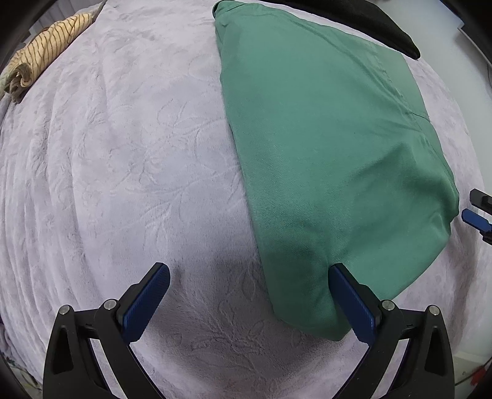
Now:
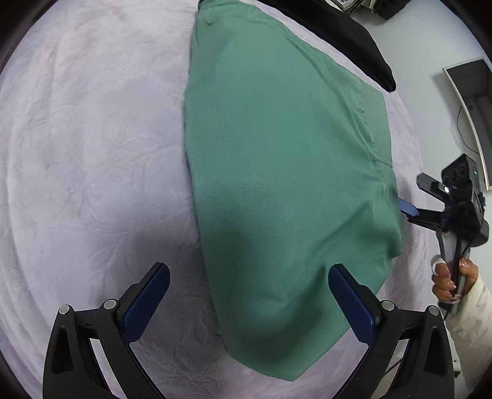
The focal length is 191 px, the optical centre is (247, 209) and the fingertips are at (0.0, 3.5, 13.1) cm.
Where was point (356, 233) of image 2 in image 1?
[397, 179]
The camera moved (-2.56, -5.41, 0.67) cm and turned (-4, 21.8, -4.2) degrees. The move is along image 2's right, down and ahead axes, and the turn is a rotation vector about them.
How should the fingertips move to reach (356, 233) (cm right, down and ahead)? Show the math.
Match in image 1: (397, 179)
Lens distortion: too large to triangulate
Depth by eye ≈ 15.8 cm
Right of the camera ≈ 10.2 cm
Down from the camera ≈ 2.3 cm
From the fingertips = (right, down, depth) - fingertips = (10.2, 2.3, 15.8) - (0.0, 3.5, 13.1) = (10.2, -1.2, 2.7) cm
Would the fingertips close on that exact spot? no
